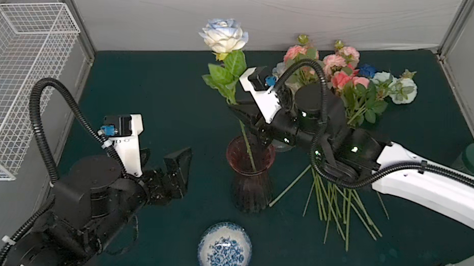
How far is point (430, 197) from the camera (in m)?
0.493
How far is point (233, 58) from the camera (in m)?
0.635
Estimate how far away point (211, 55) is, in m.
0.630
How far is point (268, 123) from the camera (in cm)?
62.8
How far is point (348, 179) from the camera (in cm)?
54.6
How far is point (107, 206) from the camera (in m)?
0.446
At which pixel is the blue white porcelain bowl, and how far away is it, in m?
(224, 250), 0.829 m
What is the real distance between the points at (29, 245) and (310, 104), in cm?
39.1
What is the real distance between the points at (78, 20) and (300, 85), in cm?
71.4
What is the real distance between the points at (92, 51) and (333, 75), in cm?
80.0
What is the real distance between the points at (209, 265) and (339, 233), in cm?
30.3
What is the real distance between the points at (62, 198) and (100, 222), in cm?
6.5
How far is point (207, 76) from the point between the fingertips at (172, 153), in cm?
14.8
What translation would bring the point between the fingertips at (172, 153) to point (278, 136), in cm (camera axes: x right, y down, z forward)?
18.3, -3.2, -2.3
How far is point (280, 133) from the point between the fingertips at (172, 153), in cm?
19.2
